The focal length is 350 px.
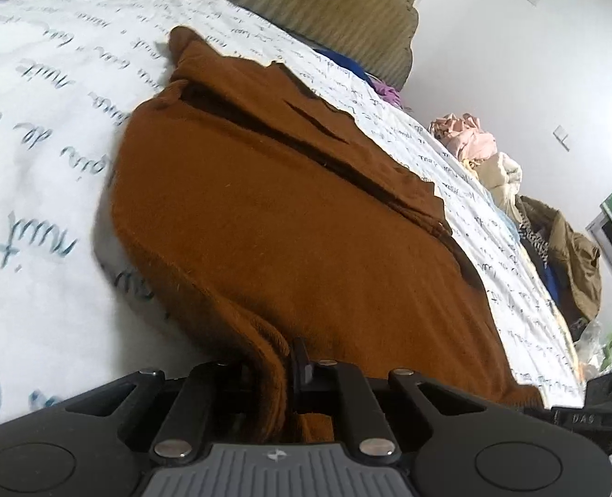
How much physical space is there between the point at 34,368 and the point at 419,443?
12.0cm

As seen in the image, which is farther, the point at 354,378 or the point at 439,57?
the point at 439,57

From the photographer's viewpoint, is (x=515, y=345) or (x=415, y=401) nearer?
(x=415, y=401)

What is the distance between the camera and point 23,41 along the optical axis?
0.164 meters

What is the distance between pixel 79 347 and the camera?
0.104 metres

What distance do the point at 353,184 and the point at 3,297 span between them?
0.321 m

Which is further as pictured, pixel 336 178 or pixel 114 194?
pixel 336 178

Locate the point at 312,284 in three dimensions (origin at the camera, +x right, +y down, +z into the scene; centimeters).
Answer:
(0.4, 2.2, 21.0)

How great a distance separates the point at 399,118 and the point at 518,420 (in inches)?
36.17

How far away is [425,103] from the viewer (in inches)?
93.27

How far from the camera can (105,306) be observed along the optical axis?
122 millimetres

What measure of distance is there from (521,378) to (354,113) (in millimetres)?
529

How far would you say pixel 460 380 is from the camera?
9.63 inches

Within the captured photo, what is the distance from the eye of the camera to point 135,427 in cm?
6.4

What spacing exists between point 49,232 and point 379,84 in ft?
4.994

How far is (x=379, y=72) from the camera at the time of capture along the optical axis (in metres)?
2.101

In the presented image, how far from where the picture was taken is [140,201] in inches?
6.49

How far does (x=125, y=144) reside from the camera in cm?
18.1

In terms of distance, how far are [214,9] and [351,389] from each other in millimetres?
706

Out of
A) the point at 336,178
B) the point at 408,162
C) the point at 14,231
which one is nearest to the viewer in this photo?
the point at 14,231

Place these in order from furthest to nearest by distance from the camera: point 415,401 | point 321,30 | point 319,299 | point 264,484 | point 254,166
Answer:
point 321,30
point 254,166
point 319,299
point 415,401
point 264,484

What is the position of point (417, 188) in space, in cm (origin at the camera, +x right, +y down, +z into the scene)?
(16.2, -8.7, 48.5)

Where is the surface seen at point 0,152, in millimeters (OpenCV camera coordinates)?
(-146, -50, 116)
